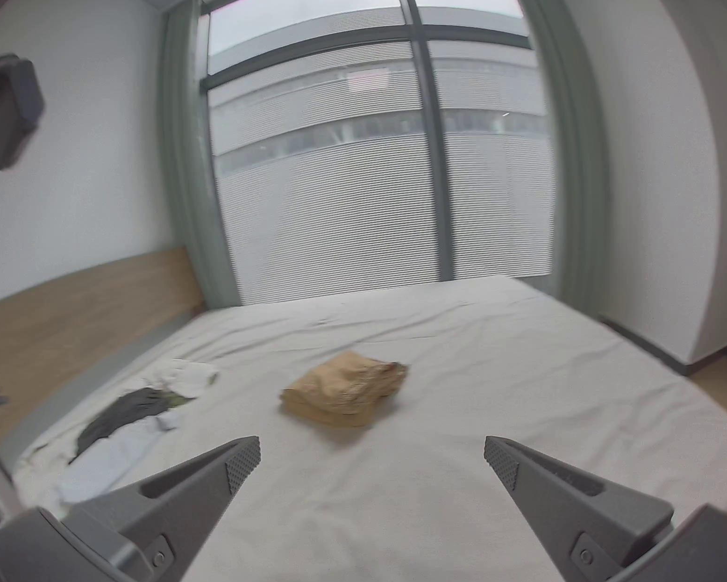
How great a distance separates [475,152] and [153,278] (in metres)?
1.94

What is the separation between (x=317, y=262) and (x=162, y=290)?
37.00 inches

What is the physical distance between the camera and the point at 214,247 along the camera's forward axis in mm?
1378

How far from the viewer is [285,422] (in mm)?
457

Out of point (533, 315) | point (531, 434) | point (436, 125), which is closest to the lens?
point (531, 434)

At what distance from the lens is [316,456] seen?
1.186 feet

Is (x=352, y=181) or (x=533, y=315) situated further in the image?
(x=352, y=181)

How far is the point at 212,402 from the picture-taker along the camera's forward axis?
54.6 cm

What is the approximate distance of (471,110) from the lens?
117.5 cm

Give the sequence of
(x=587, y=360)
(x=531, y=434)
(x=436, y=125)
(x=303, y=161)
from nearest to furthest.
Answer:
(x=531, y=434) → (x=587, y=360) → (x=436, y=125) → (x=303, y=161)

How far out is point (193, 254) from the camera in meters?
1.38

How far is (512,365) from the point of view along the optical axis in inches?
20.33

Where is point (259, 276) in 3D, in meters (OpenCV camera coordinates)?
(-0.696, -0.103, 1.553)

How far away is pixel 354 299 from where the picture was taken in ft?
4.14

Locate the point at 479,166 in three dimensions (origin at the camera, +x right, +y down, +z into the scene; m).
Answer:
(0.658, -0.733, 1.252)

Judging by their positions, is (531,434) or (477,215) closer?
(531,434)

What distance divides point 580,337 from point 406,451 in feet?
2.13

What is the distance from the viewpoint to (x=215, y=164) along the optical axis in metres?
1.41

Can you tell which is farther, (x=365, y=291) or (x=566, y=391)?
(x=365, y=291)

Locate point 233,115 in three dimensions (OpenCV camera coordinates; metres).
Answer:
(-0.857, -1.183, 1.325)

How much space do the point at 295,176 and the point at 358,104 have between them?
0.58 metres

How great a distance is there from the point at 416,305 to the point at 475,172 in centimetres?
89.2

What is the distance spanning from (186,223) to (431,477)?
1.74 meters
